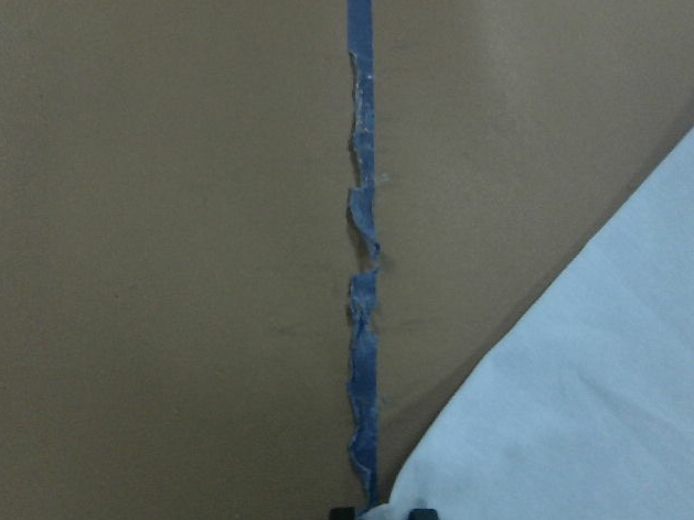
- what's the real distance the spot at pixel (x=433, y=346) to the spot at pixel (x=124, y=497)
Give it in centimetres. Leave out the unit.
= 10.7
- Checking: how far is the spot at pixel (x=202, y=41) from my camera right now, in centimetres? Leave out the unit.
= 19.9
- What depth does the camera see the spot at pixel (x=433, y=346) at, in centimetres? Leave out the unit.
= 17.5
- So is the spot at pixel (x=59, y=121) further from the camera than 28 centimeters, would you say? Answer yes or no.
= no
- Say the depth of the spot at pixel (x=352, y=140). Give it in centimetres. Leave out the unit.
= 19.4
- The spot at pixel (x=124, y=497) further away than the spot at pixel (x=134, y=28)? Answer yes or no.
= no
